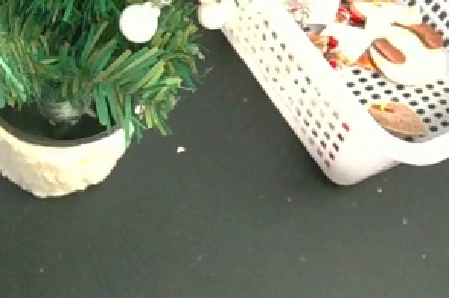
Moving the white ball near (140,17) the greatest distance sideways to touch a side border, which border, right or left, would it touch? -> right
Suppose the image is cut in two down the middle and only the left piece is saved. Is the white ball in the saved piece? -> yes
